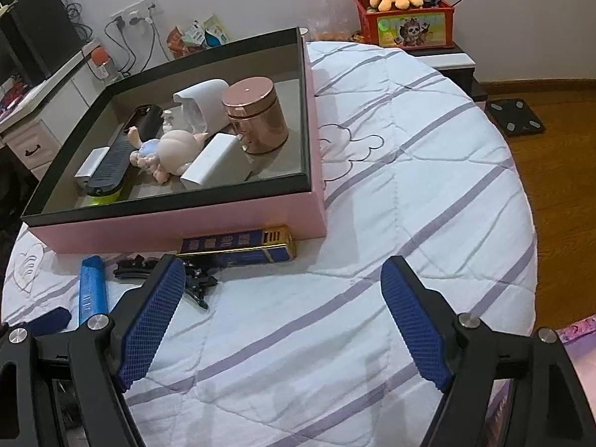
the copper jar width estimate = 4cm
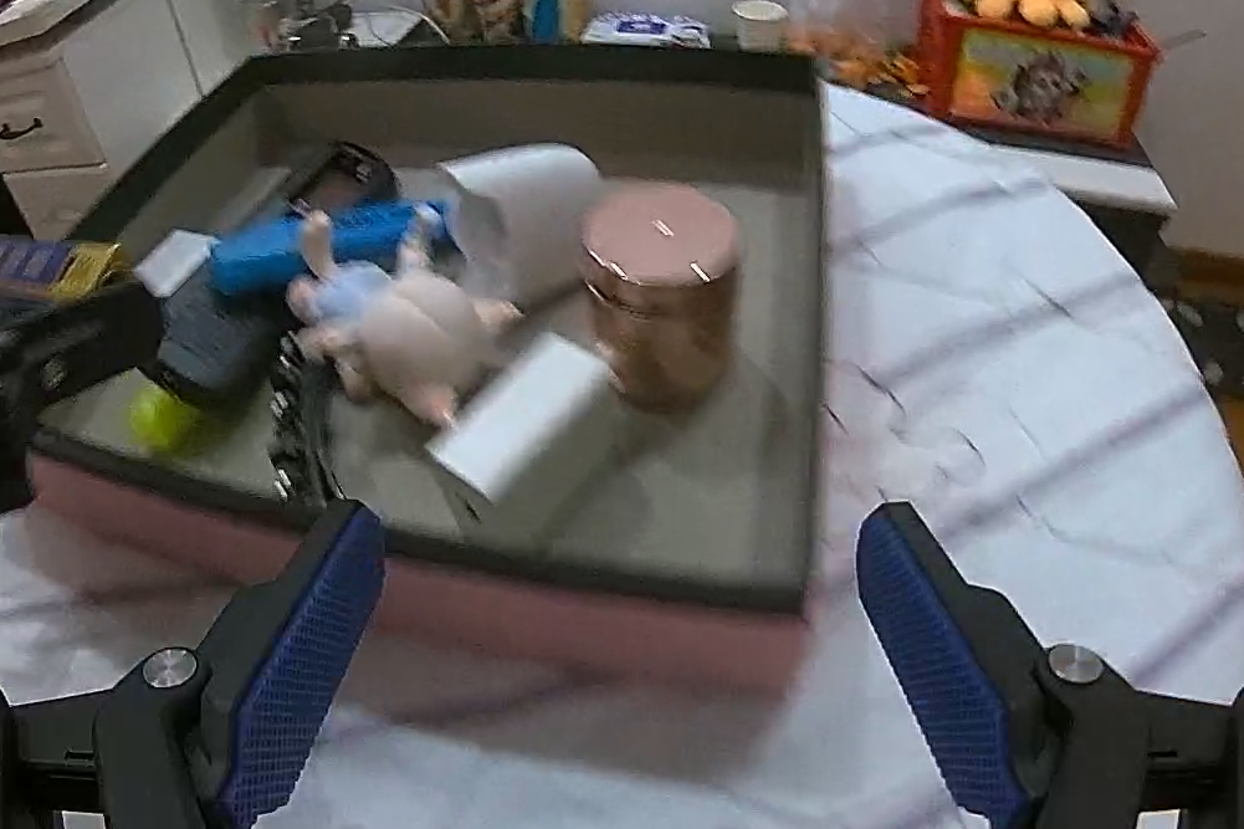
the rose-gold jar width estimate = 4cm
